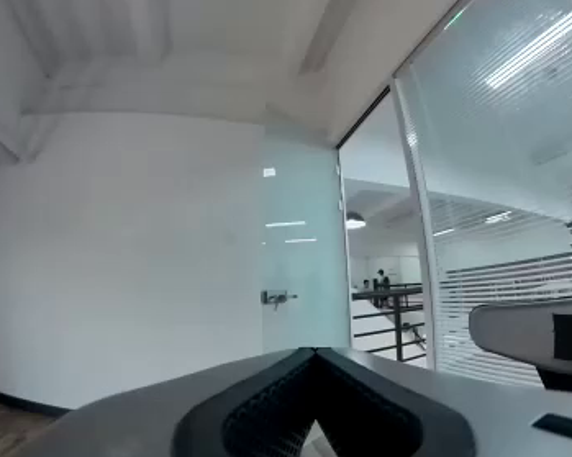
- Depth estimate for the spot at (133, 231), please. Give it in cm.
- 174.6 cm.
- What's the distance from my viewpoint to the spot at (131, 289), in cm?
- 166.3 cm.
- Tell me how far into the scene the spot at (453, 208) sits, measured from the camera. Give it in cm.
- 98.7 cm.
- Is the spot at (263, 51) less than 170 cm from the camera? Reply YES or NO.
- NO.
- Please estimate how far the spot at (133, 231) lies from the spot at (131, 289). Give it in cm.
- 42.5 cm.
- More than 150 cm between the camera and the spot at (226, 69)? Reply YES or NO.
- YES.
